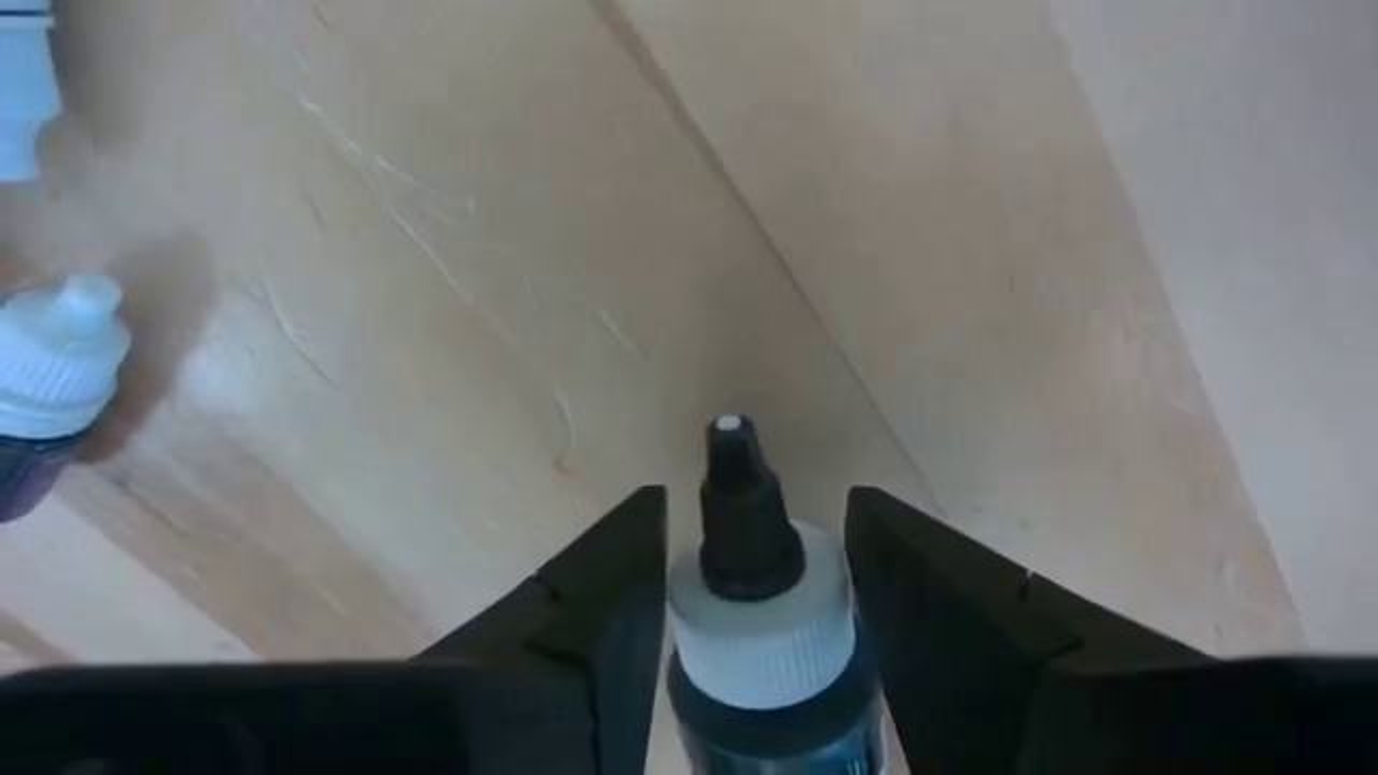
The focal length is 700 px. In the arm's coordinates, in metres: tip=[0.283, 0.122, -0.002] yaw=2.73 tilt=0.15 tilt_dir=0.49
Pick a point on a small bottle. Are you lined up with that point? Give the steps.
Small bottle: at (771, 670)
Where the gripper would land: (759, 510)
Gap right in the picture ~ 0.003 m
Gap up in the picture ~ -0.006 m
Picture right, in the arm's axes = (cos(yaw), sin(yaw)) = (cos(2.73), sin(2.73)) = (-0.916, 0.400)
Picture up, in the arm's axes = (-sin(yaw), cos(yaw)) = (-0.400, -0.916)
Move = gap right * picture right + gap up * picture up = 0.003 * (-0.916, 0.400) + (-0.006) * (-0.400, -0.916) = (0.000, 0.007) m
Target = tip + move = (0.283, 0.122) + (0.000, 0.007) = (0.283, 0.129) m
Length of the move = sqrt(0.000**2 + 0.007**2) = 0.007 m
Lined up (within 0.02 m)? 0.007 < 0.02, so yes
